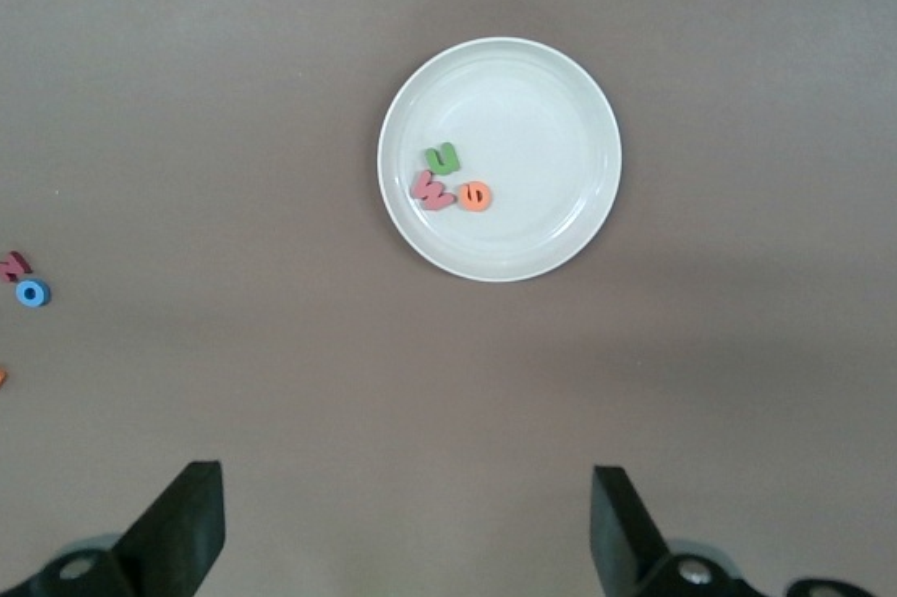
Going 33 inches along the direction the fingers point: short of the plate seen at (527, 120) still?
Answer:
No
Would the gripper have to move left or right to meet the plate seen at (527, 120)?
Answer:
right
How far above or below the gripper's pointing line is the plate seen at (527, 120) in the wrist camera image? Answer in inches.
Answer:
up 5.0
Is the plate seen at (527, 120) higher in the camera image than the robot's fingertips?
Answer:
Yes
